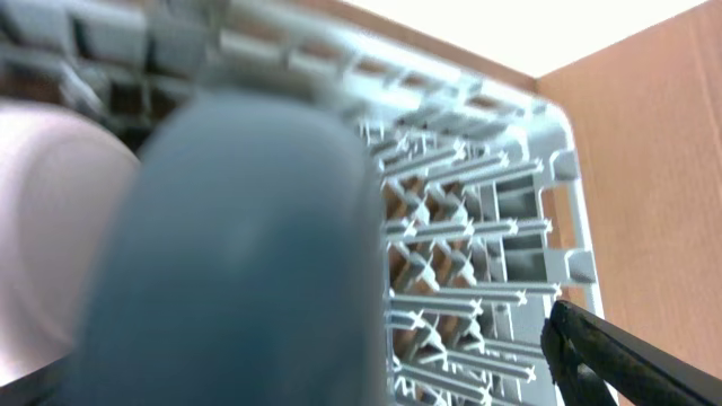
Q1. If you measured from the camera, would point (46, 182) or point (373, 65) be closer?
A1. point (46, 182)

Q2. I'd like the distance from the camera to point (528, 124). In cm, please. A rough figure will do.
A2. 35

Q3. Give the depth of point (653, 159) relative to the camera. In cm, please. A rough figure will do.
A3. 42

